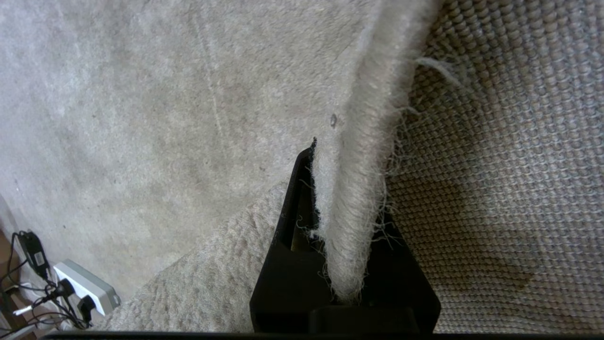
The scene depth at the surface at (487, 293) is 156mm.
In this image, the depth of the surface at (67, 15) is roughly 383mm.
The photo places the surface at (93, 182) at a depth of 517mm.
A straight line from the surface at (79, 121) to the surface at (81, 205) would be 202mm long.
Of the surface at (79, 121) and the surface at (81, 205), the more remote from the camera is the surface at (81, 205).
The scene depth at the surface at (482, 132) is 125mm.
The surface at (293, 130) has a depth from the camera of 257mm.
